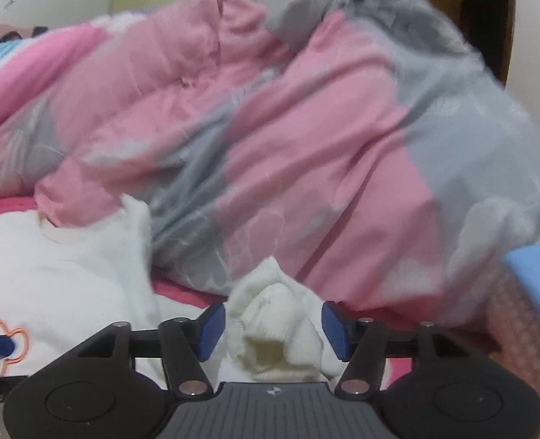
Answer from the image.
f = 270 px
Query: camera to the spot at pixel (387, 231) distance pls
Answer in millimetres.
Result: 203mm.
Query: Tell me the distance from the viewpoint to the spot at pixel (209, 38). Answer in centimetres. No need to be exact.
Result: 35cm.
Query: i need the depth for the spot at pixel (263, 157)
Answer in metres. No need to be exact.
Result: 0.21m.
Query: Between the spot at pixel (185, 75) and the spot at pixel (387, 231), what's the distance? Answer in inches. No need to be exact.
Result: 14in.
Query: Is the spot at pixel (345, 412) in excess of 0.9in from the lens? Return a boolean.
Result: True
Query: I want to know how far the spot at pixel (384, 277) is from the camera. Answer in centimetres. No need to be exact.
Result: 21cm.
